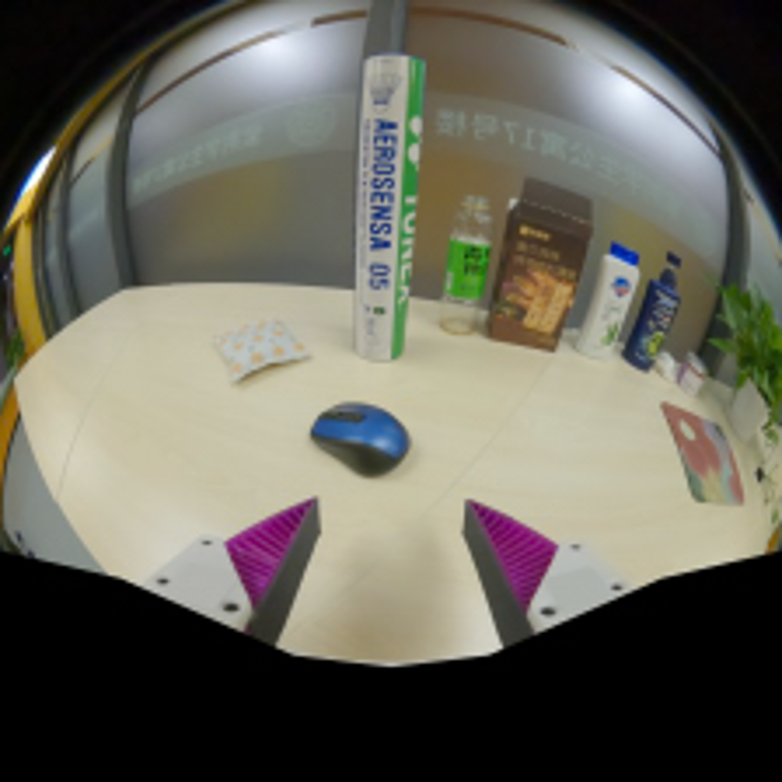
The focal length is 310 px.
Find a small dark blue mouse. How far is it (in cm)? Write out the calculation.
Position in the image: (371, 441)
Edges: (343, 462), (378, 410)
Span in the image = √((378 - 343)² + (462 - 410)²) = 63 px
Real span ≈ 5.4 cm
Distance from the camera = focal length × real span / span in the image = 310 × 5.4 / 63 = 26.6 cm
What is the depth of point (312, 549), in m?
0.13
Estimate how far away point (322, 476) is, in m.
0.26
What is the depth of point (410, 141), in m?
0.22
